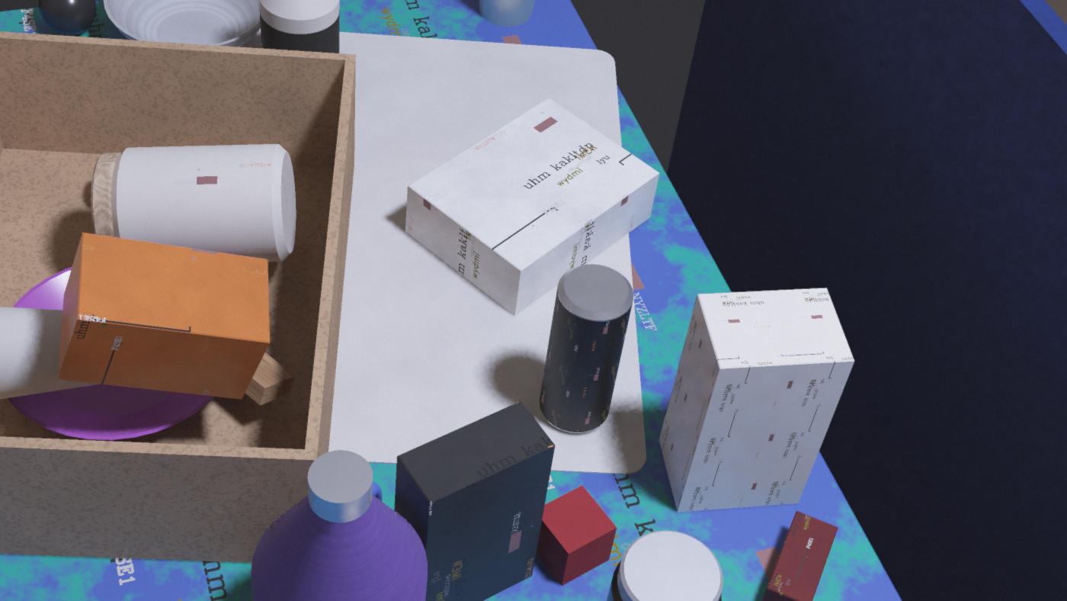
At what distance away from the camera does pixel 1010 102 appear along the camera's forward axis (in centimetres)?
117.1

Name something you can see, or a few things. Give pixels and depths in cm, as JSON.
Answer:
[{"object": "cube", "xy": [575, 535], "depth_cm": 100.8}, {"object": "box", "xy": [478, 502], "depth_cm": 91.5}]

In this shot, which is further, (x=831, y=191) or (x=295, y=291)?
(x=831, y=191)

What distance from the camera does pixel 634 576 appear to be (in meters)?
0.865

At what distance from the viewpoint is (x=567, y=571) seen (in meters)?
1.017

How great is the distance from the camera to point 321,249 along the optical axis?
121.3 centimetres

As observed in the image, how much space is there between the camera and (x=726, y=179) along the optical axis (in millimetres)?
1698

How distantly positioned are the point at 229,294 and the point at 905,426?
71.0 cm

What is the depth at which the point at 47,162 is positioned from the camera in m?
1.249

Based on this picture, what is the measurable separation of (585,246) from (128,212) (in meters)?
0.360

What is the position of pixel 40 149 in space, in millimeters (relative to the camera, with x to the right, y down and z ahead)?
(-414, -127, 1257)

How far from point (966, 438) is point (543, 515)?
1.569 feet

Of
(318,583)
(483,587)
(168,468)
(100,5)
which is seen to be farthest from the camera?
(100,5)

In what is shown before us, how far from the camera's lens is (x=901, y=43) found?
1305 mm

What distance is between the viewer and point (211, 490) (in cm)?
95.1

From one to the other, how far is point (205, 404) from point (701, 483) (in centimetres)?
35.6

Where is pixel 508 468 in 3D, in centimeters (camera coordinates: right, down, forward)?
(-1.5, 10.2, 90.7)

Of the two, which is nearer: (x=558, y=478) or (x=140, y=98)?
(x=558, y=478)
